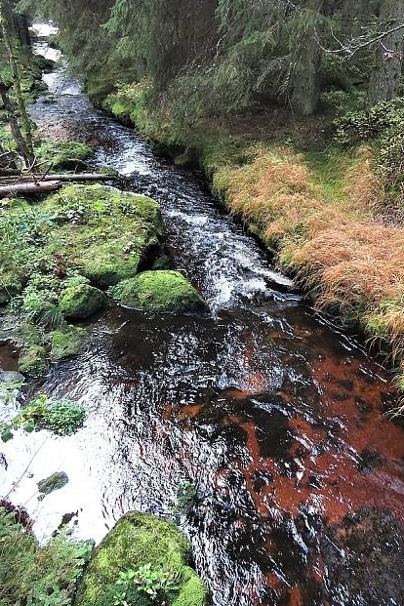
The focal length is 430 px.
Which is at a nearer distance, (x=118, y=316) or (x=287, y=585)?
(x=287, y=585)

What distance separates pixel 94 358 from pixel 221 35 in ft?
29.6

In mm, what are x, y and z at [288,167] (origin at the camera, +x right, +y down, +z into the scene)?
(1843, -2900, 8949)

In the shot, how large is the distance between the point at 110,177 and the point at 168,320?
5.68 m

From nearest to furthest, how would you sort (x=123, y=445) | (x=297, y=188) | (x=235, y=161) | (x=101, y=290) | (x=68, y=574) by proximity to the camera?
(x=68, y=574), (x=123, y=445), (x=101, y=290), (x=297, y=188), (x=235, y=161)

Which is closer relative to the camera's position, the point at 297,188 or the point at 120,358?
the point at 120,358

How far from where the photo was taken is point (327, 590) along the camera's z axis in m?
3.53

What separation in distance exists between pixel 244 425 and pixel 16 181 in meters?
7.38

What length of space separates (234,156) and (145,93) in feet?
11.7

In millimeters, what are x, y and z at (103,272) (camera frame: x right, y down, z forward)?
(-1599, -505, 7063)

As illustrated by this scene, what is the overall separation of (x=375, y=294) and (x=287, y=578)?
12.4 feet

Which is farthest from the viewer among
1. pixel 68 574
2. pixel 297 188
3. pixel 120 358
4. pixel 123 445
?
pixel 297 188

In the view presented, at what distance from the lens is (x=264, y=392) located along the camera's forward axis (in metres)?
5.30

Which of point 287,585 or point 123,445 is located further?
point 123,445

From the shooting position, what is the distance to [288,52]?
9923 mm

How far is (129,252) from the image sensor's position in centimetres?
746

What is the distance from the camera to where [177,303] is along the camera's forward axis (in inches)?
263

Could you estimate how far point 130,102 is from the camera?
15868 mm

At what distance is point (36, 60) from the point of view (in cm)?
2654

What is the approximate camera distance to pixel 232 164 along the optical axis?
1009 centimetres

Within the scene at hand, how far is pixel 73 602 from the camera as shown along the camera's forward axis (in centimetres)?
325

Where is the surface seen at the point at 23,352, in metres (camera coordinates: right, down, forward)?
(-2.36, 0.65, 5.85)

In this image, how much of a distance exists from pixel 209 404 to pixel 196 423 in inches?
12.3
